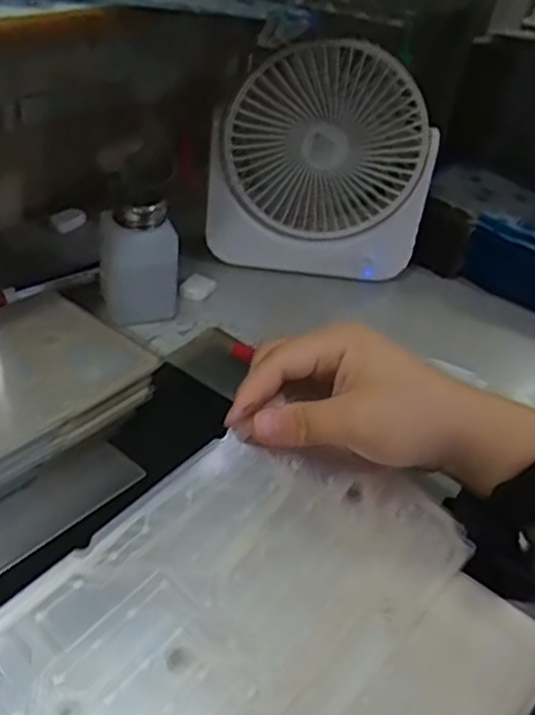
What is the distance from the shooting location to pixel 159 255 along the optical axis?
21.12 inches

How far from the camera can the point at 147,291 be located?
554mm

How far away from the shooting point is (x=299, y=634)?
305 mm

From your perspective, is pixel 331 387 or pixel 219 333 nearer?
pixel 331 387

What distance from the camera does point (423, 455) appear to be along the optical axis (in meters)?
0.351

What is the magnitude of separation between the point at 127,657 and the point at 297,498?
11.6 cm

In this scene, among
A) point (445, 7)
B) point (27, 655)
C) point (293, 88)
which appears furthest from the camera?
point (445, 7)

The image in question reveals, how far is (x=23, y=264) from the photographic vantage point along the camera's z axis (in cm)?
62.9

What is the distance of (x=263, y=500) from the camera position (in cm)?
34.3

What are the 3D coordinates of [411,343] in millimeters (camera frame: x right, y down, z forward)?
(136, -13, 654)

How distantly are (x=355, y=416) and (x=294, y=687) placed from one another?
129 millimetres

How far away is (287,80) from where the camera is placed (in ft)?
1.792

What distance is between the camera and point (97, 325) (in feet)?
1.599

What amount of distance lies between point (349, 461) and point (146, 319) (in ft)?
0.847

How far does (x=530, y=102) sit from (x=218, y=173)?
327 mm

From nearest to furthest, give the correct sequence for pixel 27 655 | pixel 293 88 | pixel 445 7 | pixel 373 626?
pixel 27 655 < pixel 373 626 < pixel 293 88 < pixel 445 7

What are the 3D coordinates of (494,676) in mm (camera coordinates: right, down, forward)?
(103, 144, 312)

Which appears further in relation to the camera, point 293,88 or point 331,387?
point 293,88

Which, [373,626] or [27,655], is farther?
[373,626]

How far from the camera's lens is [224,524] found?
32.6 cm

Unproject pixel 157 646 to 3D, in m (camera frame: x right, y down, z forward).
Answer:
(-0.045, 0.119, 0.281)

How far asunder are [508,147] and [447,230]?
0.146 meters

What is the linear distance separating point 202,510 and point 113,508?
114 mm
